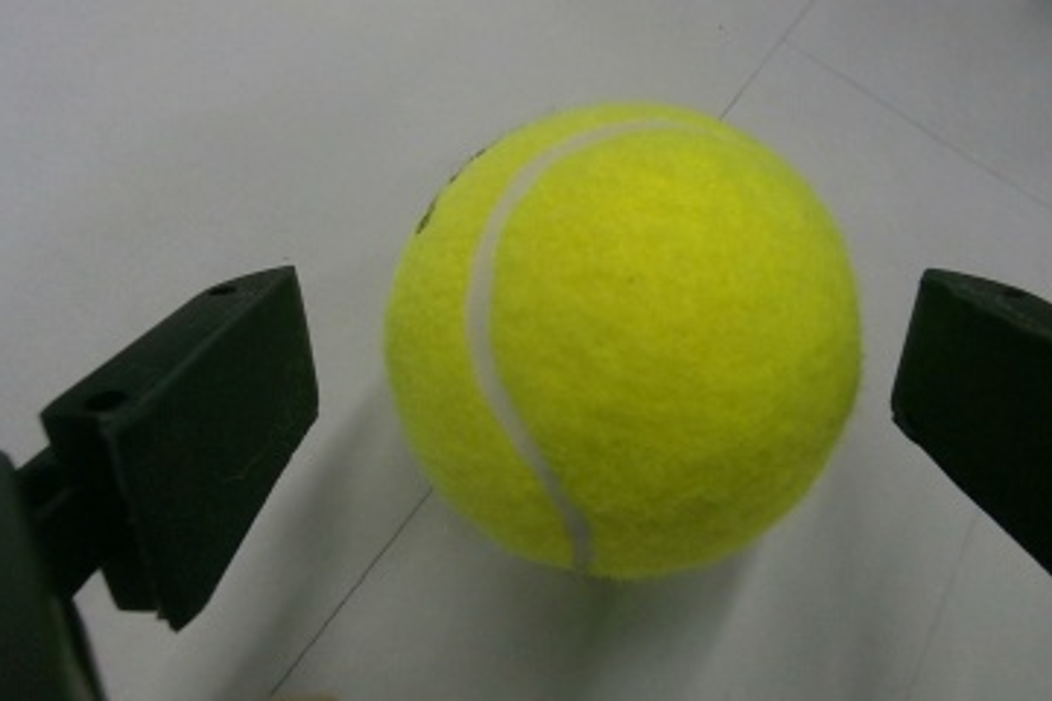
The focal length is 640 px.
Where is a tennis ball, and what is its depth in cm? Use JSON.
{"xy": [620, 331], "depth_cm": 6.4}
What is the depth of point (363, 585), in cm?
10.7
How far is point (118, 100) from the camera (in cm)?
13.3
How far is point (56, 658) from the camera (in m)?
0.042
